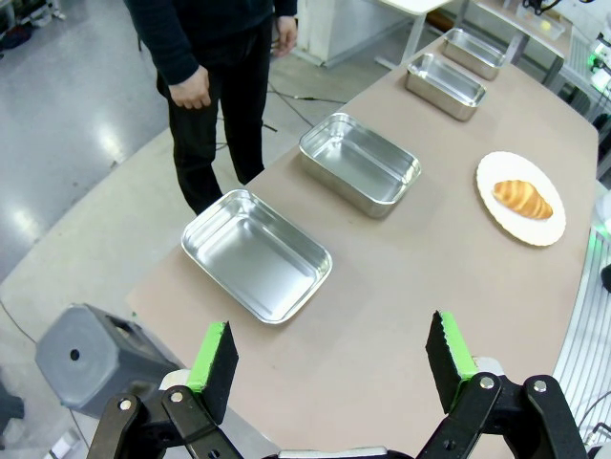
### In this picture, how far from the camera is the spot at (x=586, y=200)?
About 0.635 meters.

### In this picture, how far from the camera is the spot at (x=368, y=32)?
About 2.258 meters.

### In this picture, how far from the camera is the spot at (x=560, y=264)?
About 0.542 meters.

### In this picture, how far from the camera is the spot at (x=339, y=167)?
About 0.602 meters.

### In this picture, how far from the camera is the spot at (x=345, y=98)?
About 2.021 meters.

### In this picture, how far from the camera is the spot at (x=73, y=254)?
About 1.428 meters.

